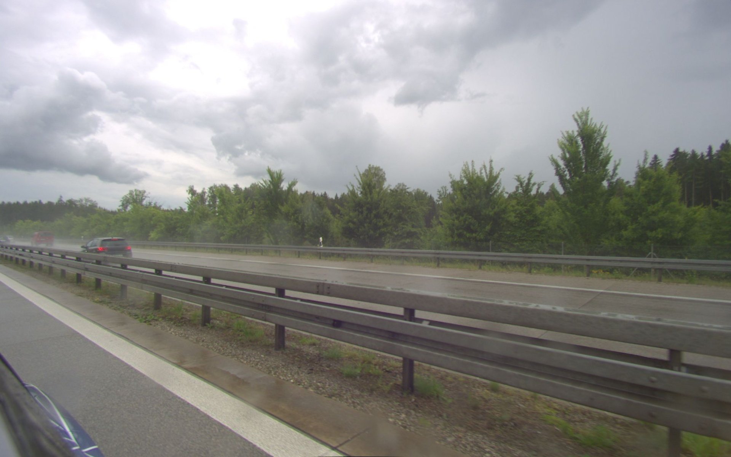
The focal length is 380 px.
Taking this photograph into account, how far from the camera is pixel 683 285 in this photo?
11.4m

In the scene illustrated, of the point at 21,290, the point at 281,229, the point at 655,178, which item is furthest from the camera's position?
the point at 281,229

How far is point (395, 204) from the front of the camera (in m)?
23.9

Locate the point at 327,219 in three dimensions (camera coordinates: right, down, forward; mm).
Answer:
(-2403, -513, 27910)

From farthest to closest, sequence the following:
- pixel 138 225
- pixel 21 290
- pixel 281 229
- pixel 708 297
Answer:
pixel 138 225, pixel 281 229, pixel 21 290, pixel 708 297

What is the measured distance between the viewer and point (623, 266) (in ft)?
41.5

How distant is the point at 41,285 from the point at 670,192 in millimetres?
21230

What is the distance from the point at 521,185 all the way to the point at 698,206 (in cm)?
661

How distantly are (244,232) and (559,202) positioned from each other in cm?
2492

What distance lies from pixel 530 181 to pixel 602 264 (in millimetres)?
6376

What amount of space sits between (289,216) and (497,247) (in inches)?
639

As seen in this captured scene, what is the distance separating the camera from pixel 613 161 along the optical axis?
1536 centimetres

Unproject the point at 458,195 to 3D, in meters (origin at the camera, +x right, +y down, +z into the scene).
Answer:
(5.49, -1.69, 21.07)

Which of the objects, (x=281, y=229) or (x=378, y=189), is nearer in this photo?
(x=378, y=189)

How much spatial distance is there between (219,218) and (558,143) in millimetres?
28726

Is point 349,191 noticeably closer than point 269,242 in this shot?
Yes

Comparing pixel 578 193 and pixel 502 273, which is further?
pixel 578 193

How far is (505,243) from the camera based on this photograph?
19639 mm

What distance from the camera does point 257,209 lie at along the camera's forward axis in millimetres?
32936

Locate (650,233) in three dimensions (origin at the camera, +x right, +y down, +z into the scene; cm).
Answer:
(1114, 24, 1457)

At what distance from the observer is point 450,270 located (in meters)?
16.3

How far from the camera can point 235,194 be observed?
3758 cm

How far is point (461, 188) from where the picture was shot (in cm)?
2014
